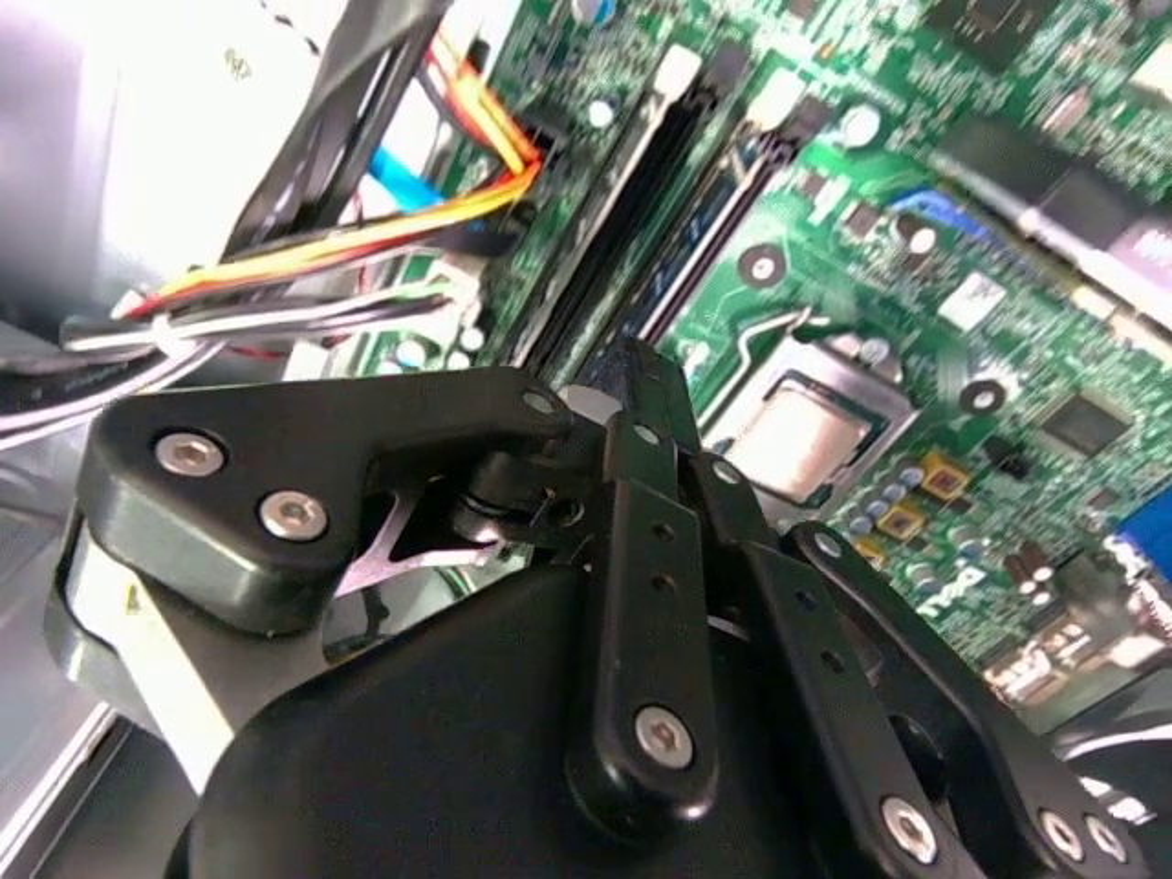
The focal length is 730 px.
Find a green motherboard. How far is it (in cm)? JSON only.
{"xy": [1035, 385], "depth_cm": 19.8}
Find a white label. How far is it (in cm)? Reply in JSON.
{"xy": [975, 301], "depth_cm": 18.6}
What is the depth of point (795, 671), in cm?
8.2
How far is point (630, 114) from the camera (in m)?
0.164
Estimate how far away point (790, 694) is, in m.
0.081
